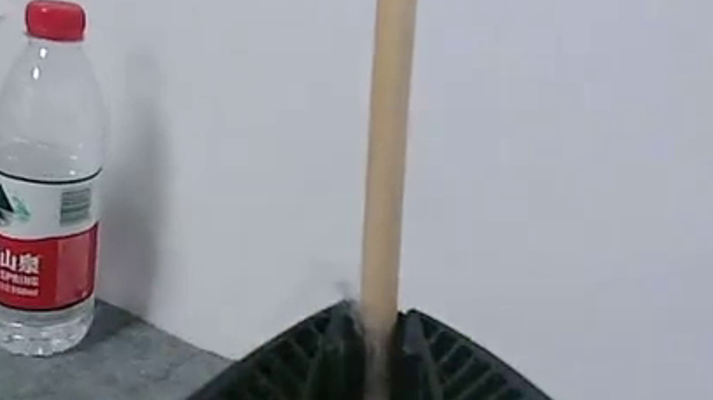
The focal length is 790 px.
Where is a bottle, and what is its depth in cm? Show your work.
Position in the image: (39, 186)
Edges: (42, 355), (50, 1)
Apparent span = √((50 - 42)² + (355 - 1)²) = 354 px
True span ≈ 22.4 cm
Distance = focal length · true span / apparent span = 790 · 22.4 / 354 = 50.0 cm
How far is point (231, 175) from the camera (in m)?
0.52
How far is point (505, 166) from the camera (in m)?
0.45
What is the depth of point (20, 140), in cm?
47.4
